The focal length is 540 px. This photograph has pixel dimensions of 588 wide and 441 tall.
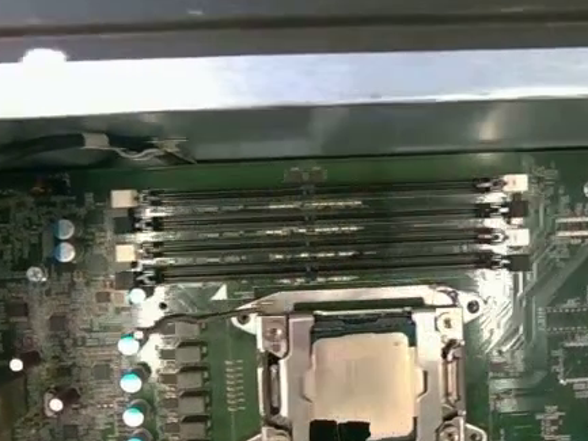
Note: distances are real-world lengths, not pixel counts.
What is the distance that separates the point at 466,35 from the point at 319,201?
149 mm

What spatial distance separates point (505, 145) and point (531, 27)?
14.9cm

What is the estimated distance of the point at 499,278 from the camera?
220 mm

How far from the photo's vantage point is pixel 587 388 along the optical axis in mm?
222

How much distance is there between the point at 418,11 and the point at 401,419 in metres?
0.181

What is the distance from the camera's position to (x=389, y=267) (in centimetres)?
21.8

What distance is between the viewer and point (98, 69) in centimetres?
6.8

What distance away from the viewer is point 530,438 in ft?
0.727

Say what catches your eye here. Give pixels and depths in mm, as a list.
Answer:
- cpu cover (272, 380): 214 mm
- green motherboard (577, 353): 222 mm

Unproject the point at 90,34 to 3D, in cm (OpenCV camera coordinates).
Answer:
(-2.5, -2.3, 6.8)

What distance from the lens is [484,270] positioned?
0.220 metres

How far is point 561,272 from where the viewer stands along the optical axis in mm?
221

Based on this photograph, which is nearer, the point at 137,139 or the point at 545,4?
the point at 545,4

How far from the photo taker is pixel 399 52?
6.9 centimetres

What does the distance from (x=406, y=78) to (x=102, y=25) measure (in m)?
0.039

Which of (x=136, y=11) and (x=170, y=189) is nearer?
(x=136, y=11)

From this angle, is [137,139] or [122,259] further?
[122,259]

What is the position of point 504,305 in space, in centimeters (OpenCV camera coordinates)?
(8.7, 3.5, 22.0)
